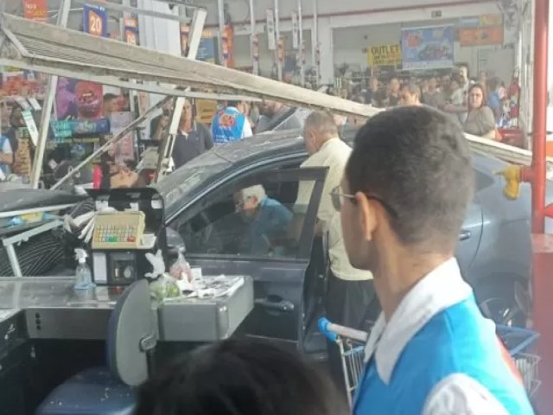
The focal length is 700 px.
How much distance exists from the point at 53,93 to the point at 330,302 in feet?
7.93

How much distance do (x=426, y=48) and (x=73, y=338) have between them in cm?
1611

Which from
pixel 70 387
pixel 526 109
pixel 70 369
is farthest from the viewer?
pixel 526 109

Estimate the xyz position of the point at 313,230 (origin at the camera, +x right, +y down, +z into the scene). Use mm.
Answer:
(192, 120, 3650)

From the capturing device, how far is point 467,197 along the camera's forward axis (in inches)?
51.8

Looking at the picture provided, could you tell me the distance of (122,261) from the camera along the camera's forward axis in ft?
9.87

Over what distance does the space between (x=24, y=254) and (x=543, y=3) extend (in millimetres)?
2787

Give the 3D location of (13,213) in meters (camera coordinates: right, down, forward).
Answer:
(-1.29, 0.03, 3.42)

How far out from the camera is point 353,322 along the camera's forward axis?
12.2ft

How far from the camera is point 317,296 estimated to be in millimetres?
3766

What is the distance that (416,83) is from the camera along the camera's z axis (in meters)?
16.0

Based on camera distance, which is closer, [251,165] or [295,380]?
[295,380]

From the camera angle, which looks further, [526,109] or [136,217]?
[526,109]

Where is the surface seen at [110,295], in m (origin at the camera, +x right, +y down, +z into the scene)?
(-0.69, 0.36, 2.88)

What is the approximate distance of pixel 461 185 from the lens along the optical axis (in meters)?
1.29

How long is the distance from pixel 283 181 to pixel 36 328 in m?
1.58

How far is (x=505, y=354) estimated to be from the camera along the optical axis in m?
1.26

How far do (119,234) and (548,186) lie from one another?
9.24 feet

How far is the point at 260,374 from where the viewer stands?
855 mm

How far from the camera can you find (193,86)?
296 cm

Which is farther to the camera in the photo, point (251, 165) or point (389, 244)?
point (251, 165)

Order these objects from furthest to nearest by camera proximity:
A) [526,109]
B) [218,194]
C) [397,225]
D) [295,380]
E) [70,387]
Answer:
[526,109], [218,194], [70,387], [397,225], [295,380]

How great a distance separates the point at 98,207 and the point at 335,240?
1.29 m
